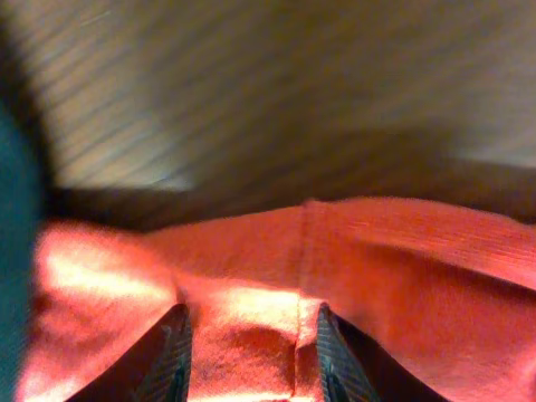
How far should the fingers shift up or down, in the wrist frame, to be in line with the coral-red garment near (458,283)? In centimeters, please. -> up by 1.5 cm
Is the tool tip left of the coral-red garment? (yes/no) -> yes
